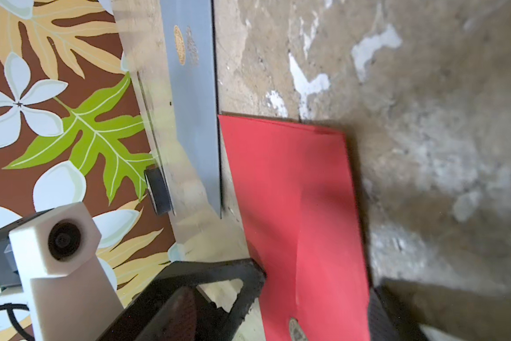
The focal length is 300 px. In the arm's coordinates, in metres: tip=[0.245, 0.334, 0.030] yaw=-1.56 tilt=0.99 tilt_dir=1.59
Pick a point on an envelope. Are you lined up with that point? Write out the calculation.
Envelope: at (289, 163)
Where the gripper would land, going straight down: (336, 270)
Error right in the picture ≈ -0.031 m
Error up in the picture ≈ 0.024 m
Picture right, in the arm's axes = (cos(yaw), sin(yaw)) = (cos(-1.56), sin(-1.56)) = (0.011, -1.000)
Picture up, in the arm's axes = (-sin(yaw), cos(yaw)) = (1.000, 0.011)
Move = error right × picture right + error up × picture up = -0.031 × (0.011, -1.000) + 0.024 × (1.000, 0.011) = (0.024, 0.031) m
New position = tip + move = (0.245, 0.334) + (0.024, 0.031) = (0.269, 0.365) m
Length of the move = √(0.024² + 0.031²) = 0.039 m
Lined up (within 0.02 m)? 0.039 ≥ 0.02, so no
